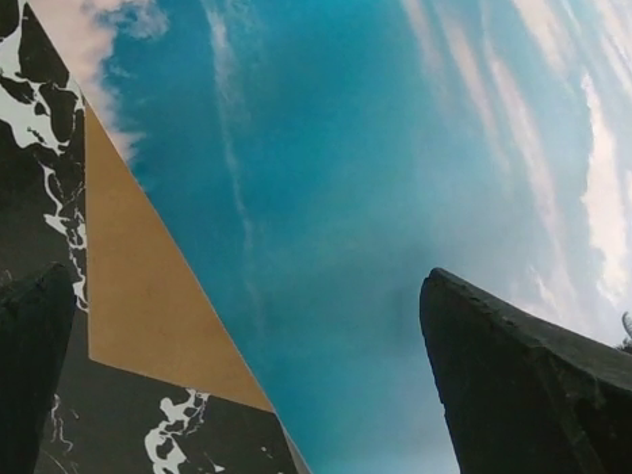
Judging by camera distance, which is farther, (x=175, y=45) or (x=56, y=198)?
(x=56, y=198)

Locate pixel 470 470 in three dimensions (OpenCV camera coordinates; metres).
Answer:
(0.031, 0.047, 0.124)

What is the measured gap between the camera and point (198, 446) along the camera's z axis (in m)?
0.231

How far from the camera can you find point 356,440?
0.201 m

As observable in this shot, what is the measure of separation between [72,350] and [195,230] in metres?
0.077

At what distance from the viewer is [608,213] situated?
0.523 ft

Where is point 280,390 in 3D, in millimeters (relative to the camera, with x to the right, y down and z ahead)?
(-12, 51, 198)

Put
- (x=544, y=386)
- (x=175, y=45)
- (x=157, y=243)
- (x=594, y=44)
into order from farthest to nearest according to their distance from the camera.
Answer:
(x=157, y=243) → (x=175, y=45) → (x=594, y=44) → (x=544, y=386)

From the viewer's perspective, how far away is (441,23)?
0.153 metres

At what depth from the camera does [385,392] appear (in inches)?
7.61

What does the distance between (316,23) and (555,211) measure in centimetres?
8.2

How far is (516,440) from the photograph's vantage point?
4.00 inches

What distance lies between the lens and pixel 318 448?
0.204m

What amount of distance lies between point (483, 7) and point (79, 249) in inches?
6.11

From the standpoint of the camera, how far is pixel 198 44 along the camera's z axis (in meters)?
0.173

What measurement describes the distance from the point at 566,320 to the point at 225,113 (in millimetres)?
115

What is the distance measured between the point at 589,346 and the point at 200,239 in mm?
128

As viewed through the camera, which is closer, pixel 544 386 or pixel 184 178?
pixel 544 386

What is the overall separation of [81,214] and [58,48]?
0.058m

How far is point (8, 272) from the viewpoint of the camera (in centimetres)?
21.5

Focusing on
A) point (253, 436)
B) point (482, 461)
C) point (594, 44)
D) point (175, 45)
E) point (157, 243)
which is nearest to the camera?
point (482, 461)

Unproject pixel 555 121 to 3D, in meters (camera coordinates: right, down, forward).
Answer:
(0.061, -0.030, 0.155)
